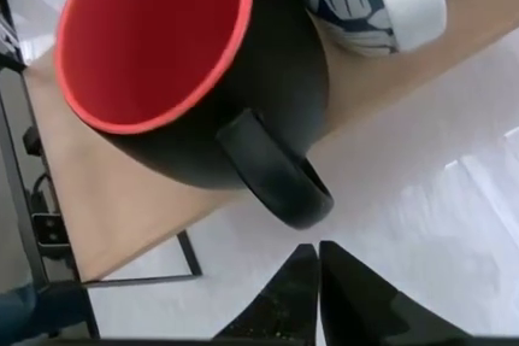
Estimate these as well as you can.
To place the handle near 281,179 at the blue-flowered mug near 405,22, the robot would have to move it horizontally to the right in the image.
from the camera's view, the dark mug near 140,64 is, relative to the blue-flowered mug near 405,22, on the left.
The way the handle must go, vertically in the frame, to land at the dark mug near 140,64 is up.
